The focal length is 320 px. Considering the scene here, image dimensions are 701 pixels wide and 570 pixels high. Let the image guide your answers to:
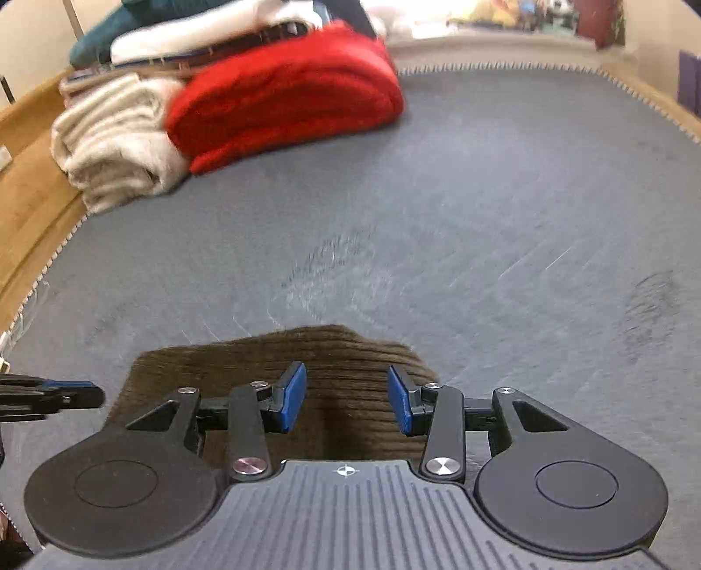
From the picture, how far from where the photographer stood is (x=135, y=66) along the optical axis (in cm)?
64.8

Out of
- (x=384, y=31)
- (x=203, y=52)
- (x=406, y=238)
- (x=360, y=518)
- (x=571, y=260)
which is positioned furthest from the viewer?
(x=384, y=31)

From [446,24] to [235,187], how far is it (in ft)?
3.933

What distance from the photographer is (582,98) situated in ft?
2.119

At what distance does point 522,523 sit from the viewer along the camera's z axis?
39mm

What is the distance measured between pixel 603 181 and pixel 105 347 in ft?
3.023

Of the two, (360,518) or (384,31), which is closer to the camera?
(360,518)

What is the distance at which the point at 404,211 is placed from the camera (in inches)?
19.08

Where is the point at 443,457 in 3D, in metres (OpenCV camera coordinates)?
(0.021, 0.034, 0.062)

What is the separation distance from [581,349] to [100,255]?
1023 mm

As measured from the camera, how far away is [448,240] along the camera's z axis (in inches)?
16.63

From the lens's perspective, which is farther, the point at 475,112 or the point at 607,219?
the point at 475,112

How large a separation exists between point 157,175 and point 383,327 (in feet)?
2.587

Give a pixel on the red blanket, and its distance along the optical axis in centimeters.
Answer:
(288, 91), 62.7 centimeters

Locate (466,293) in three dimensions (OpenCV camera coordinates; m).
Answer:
(0.140, -0.001, 0.362)

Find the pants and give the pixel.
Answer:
(350, 359)

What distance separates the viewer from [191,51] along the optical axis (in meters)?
0.654

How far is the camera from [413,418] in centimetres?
9.2

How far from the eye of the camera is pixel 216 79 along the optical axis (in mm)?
632
